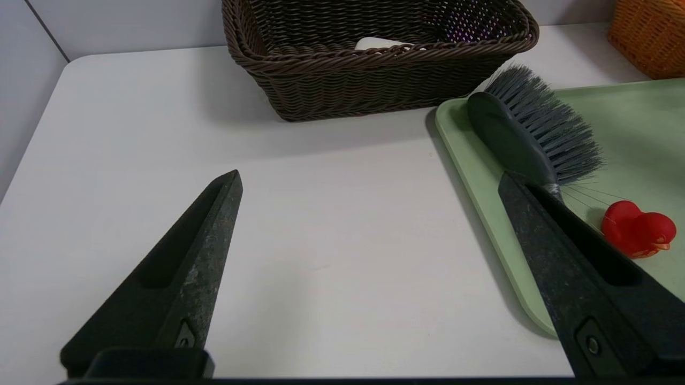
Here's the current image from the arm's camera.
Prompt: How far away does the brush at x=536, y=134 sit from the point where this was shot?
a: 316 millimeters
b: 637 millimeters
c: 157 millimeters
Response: a

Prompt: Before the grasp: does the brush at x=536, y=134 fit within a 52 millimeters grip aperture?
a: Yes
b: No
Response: b

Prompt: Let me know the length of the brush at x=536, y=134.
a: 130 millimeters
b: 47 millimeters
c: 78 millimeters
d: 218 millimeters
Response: a

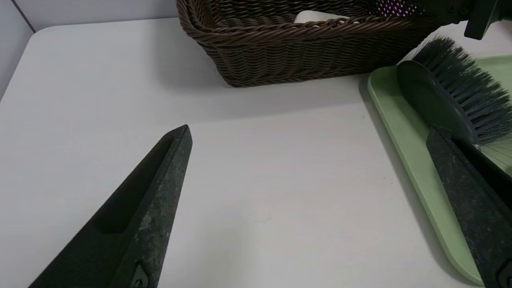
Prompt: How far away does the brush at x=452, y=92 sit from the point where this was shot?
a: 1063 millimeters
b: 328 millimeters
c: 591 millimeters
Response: b

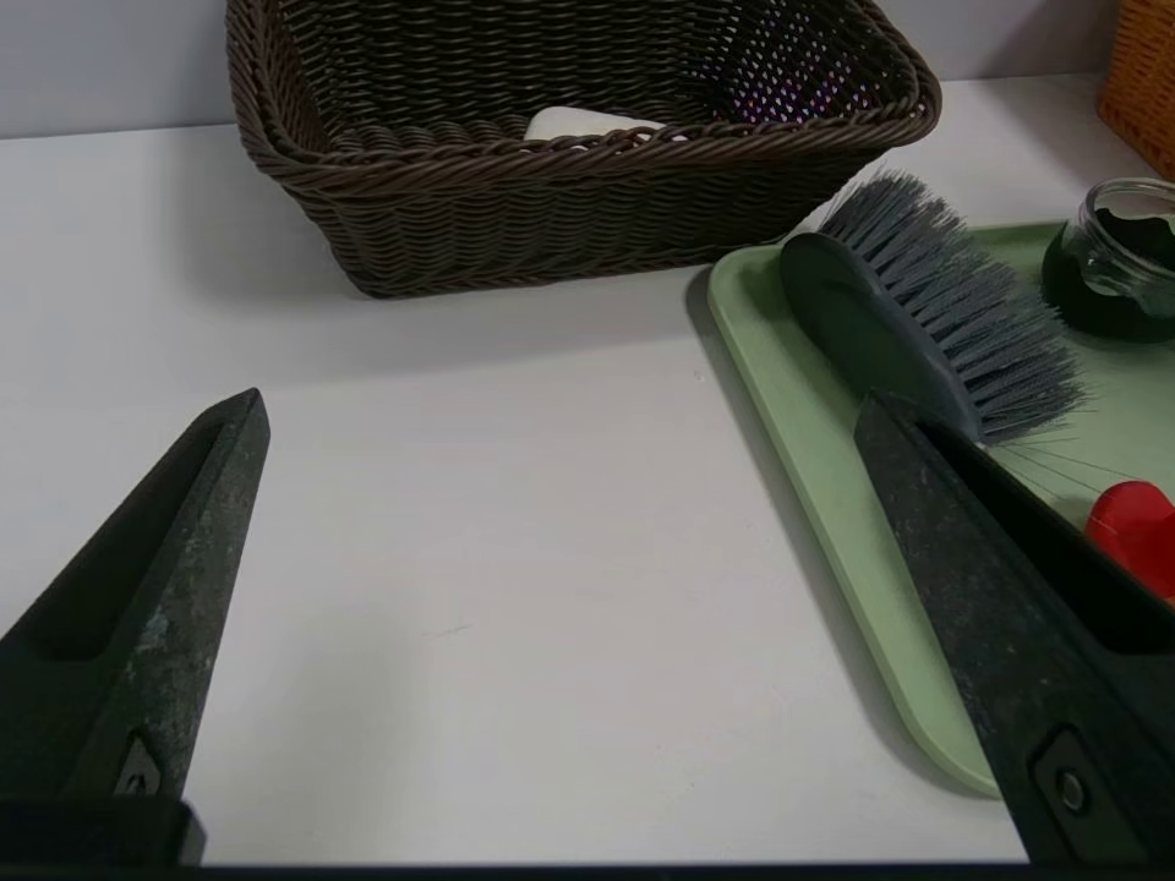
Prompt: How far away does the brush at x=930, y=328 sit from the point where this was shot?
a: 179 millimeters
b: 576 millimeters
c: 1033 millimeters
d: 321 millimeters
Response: d

